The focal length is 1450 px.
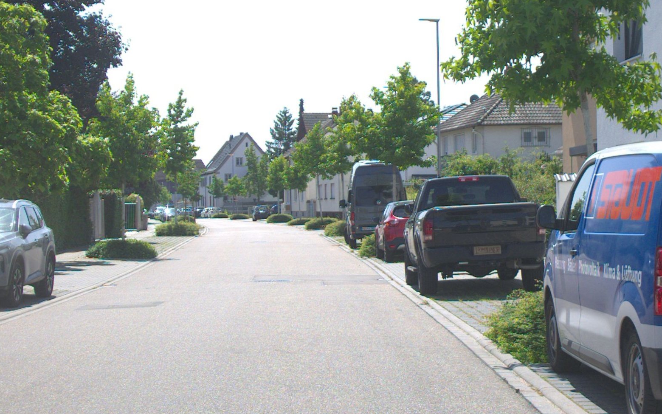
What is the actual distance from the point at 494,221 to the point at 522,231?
0.47m

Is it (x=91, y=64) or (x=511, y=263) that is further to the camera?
(x=91, y=64)

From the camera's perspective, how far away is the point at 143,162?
44441 millimetres

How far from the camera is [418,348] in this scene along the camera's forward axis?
49.3 feet

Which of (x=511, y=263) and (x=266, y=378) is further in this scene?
(x=511, y=263)

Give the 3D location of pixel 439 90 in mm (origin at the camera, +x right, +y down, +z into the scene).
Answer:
(3168, -3383, 42694)

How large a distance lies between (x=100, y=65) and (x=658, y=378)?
46.9 meters

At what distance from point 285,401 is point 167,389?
122cm

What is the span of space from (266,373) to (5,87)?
25.1 meters

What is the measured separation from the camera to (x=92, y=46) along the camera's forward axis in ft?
178

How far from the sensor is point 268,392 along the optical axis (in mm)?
11544

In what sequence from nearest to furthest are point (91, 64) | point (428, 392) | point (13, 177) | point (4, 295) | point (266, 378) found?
point (428, 392), point (266, 378), point (4, 295), point (13, 177), point (91, 64)

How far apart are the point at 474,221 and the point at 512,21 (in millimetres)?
9558

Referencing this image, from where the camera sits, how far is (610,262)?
10200mm

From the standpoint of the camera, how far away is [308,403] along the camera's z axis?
1095 centimetres

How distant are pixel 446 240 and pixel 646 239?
13761 millimetres

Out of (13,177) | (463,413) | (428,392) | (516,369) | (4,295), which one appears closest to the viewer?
(463,413)

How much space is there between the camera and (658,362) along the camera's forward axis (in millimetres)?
8713

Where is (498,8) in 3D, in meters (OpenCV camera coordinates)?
(1.64, -1.93, 14.27)

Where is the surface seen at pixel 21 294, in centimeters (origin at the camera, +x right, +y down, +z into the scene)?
(-481, 134, 2259)

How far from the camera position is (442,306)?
21742 millimetres

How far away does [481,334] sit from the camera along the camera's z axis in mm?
16480

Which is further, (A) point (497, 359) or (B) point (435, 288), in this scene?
(B) point (435, 288)
